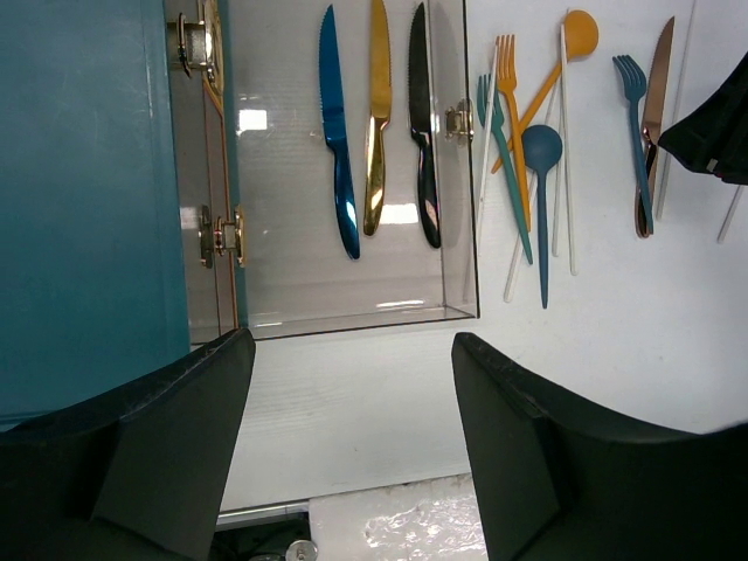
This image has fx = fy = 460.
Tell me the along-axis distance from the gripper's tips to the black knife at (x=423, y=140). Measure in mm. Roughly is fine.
285
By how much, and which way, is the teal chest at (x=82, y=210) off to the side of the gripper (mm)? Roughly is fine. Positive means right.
-99
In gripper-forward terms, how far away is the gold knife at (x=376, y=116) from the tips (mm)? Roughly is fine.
292
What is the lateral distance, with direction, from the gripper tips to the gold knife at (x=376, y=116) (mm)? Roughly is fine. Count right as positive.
11
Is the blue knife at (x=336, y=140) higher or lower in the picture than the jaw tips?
higher
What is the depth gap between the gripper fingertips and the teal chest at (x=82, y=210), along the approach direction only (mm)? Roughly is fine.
44
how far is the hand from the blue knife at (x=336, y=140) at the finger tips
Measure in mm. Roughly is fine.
291
